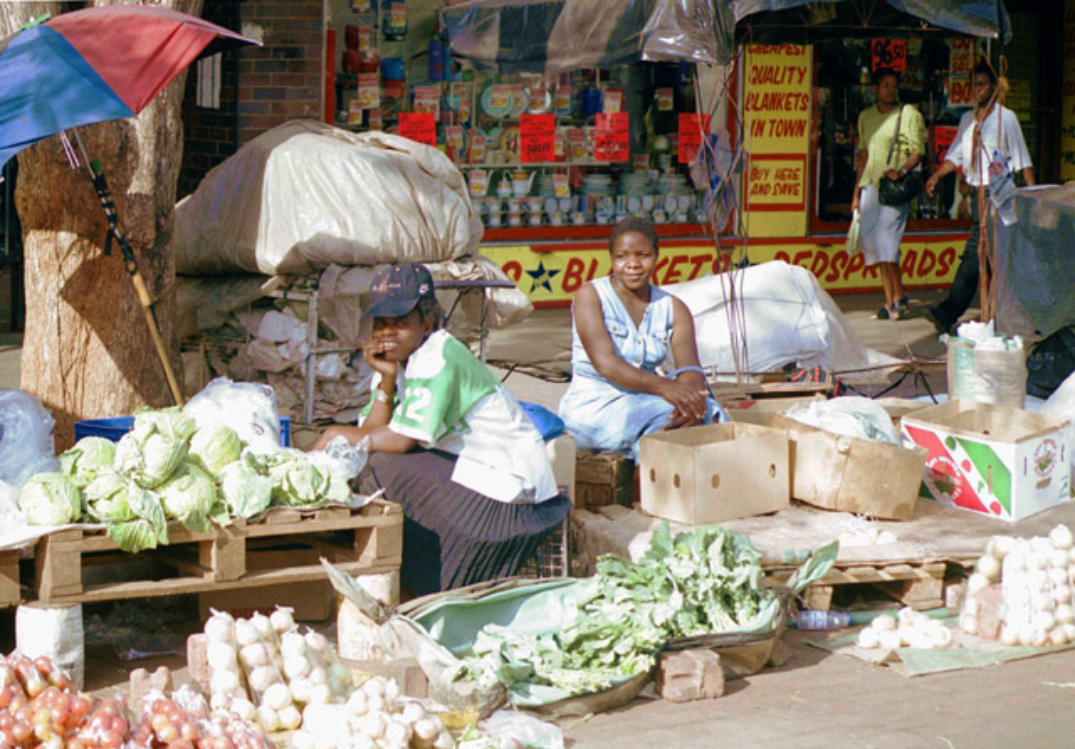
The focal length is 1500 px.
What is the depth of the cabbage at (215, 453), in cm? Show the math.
Edges: (198, 428), (236, 460)
Physical span ≈ 16.7 cm
Span in the image = √((236 − 198)² + (460 − 428)²) = 50 px
Distance = focal length × physical span / span in the image = 1500 × 16.7 / 50 = 501.0 cm
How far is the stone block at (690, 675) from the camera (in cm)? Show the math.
Edges: (656, 676), (725, 676)
Physical span ≈ 21.6 cm
Span in the image = 725 − 656 = 69 px
Distance = focal length × physical span / span in the image = 1500 × 21.6 / 69 = 469.6 cm
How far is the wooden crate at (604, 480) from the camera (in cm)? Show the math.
Edges: (575, 480), (635, 480)
Physical span ≈ 25.6 cm
Span in the image = 635 − 575 = 60 px
Distance = focal length × physical span / span in the image = 1500 × 25.6 / 60 = 640.0 cm
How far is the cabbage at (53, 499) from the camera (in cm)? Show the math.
Edges: (18, 499), (81, 499)
Physical span ≈ 19.6 cm
Span in the image = 81 − 18 = 63 px
Distance = focal length × physical span / span in the image = 1500 × 19.6 / 63 = 466.7 cm
